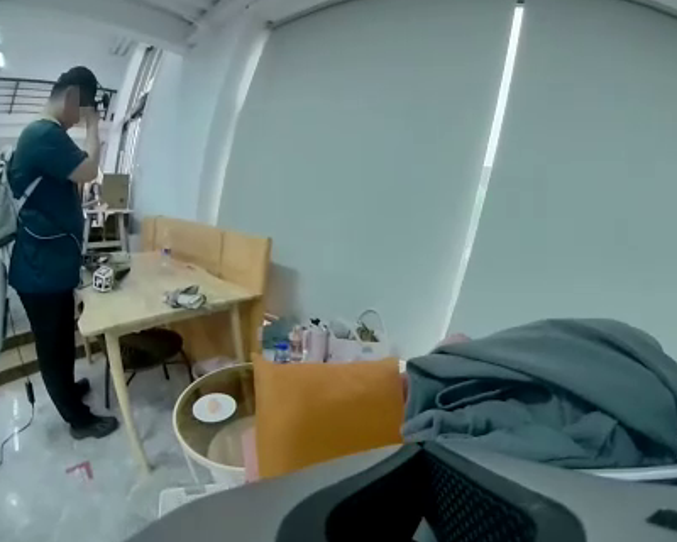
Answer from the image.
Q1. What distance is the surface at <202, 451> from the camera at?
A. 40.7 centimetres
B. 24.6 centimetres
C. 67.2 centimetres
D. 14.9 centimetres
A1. C.

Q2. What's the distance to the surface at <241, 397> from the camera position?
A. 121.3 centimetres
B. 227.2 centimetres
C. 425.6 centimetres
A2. A.

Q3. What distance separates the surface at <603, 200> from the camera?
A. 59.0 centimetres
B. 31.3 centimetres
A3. A.

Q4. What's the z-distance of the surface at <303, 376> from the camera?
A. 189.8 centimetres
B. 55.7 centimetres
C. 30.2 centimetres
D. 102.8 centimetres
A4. B.

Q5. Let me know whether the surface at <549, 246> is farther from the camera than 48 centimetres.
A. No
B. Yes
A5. B.

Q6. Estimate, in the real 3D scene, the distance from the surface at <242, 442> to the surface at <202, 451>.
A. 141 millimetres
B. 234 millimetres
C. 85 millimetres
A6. B.

